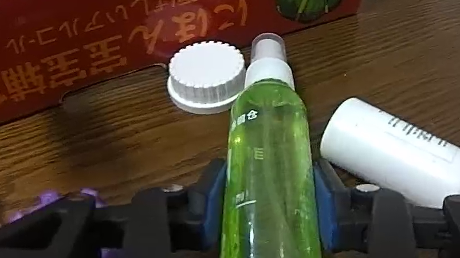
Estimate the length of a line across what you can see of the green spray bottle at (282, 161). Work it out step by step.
Physical size: about 2.8 cm
Edges: (227, 161), (313, 161)
Apparent size = 313 - 227 = 86 px
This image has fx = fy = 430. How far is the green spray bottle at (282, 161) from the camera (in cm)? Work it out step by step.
Depth = focal length * physical size / apparent size = 430 * 2.8 / 86 = 14.0 cm
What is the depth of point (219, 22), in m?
0.226
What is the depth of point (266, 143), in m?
0.139
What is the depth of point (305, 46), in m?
0.250
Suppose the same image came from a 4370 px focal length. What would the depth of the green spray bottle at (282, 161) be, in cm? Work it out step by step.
Depth = focal length * physical size / apparent size = 4370 * 2.8 / 86 = 142.3 cm
